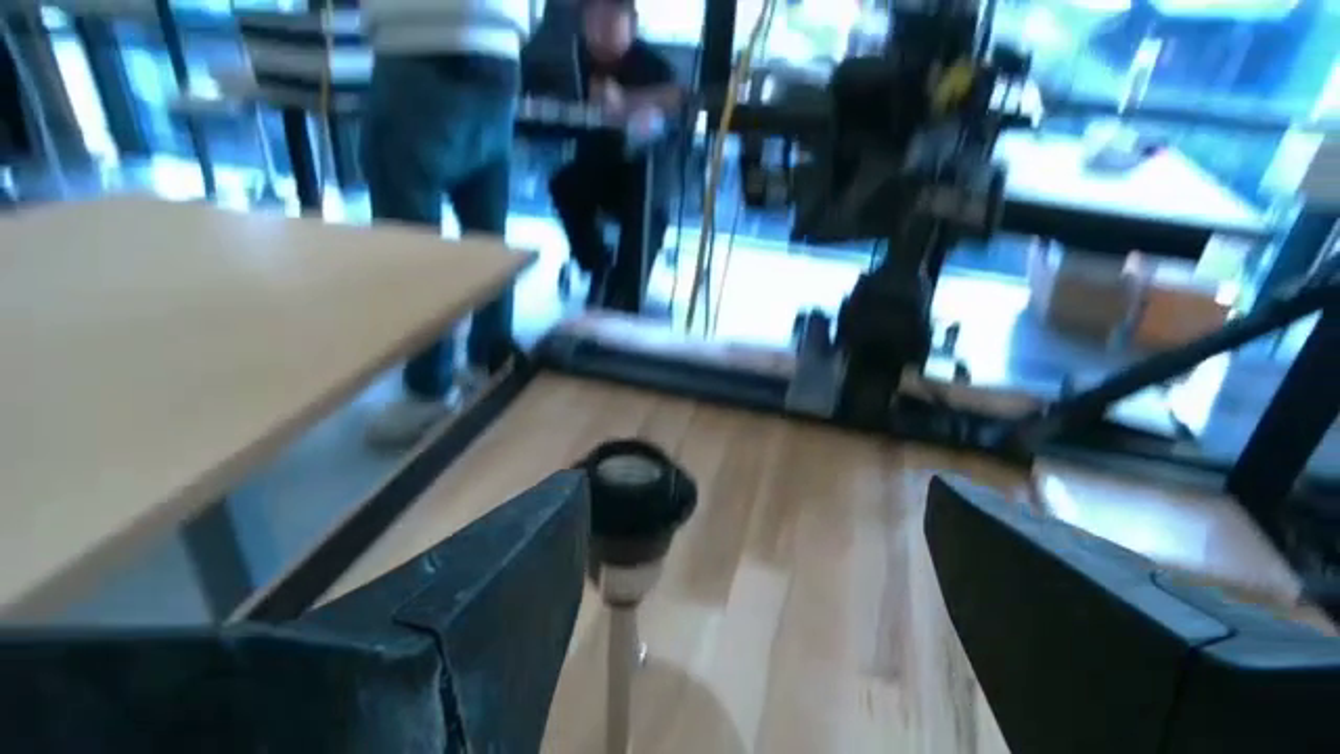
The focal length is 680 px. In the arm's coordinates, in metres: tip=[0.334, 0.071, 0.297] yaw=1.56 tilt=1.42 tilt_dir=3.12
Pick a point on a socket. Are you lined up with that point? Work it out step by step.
Socket: pixel (635, 493)
Going straight down, the gripper lands: below the image
Gap right in the image ≈ -0.020 m
Gap up in the image ≈ 0.109 m
Image right, in the arm's axes = (cos(yaw), sin(yaw)) = (cos(1.56), sin(1.56)) = (0.011, 1.000)
Image up, in the arm's axes = (-sin(yaw), cos(yaw)) = (-1.000, 0.011)
Move = gap right * image right + gap up * image up = -0.020 * (0.011, 1.000) + 0.109 * (-1.000, 0.011) = (-0.109, -0.019) m
Target = tip + move = (0.334, 0.071) + (-0.109, -0.019) = (0.225, 0.052) m
Length of the move = sqrt((-0.109)^2 + (-0.019)^2) = 0.111 m
Lined up (within 0.02 m)? 0.111 >= 0.02, so no
